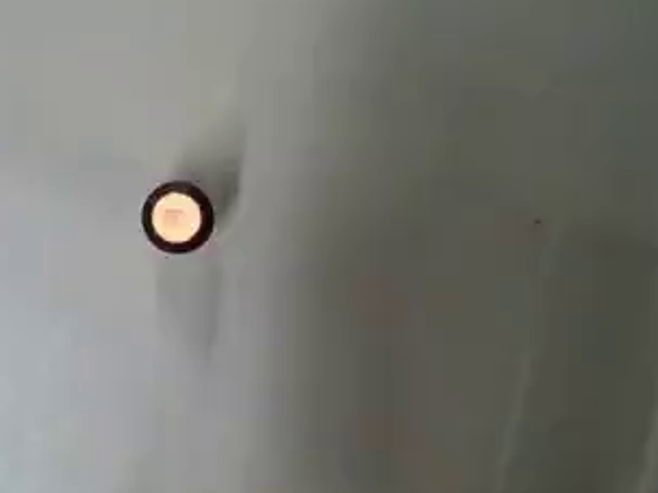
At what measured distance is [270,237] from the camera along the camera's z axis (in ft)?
1.951

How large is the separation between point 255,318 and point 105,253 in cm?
11.4

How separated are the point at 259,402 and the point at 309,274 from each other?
3.86 inches

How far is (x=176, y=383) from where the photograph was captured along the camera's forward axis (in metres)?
0.587

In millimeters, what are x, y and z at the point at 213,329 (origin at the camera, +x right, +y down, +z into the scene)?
(-82, 58, 590)

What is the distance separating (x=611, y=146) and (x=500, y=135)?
8.0 cm

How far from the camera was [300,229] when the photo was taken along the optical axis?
598 millimetres

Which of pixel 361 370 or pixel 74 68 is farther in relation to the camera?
pixel 361 370

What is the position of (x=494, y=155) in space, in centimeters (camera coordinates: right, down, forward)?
(11.3, -6.1, 61.8)

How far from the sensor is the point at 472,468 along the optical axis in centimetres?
62.4

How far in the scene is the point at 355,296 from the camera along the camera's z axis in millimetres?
606

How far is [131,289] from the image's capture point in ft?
1.904

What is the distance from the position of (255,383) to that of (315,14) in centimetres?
25.6

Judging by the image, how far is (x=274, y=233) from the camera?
1.953 feet

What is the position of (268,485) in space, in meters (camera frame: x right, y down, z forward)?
(-0.044, 0.174, 0.599)

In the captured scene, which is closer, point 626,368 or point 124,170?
point 124,170

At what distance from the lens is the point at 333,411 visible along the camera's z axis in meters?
0.606

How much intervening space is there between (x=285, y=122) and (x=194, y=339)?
16.3cm

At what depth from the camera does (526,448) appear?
630mm

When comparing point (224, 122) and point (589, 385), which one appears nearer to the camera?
point (224, 122)

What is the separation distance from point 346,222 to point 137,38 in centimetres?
18.9
